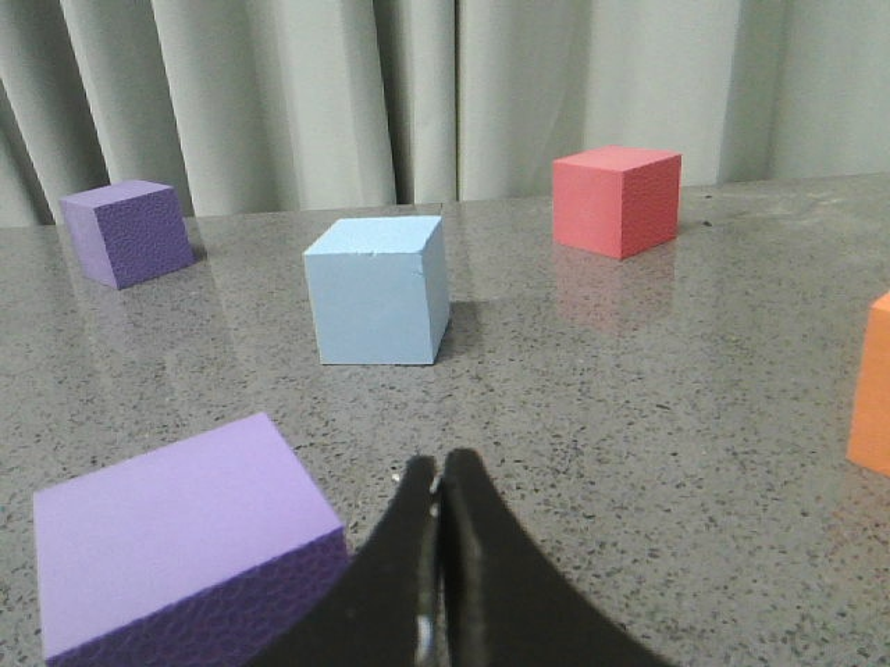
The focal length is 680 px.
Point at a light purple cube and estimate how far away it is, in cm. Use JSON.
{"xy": [181, 535], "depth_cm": 15.5}
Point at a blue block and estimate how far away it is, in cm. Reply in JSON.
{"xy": [377, 289], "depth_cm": 33.3}
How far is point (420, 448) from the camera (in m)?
0.282
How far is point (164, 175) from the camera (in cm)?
67.7
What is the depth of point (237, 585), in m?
0.143
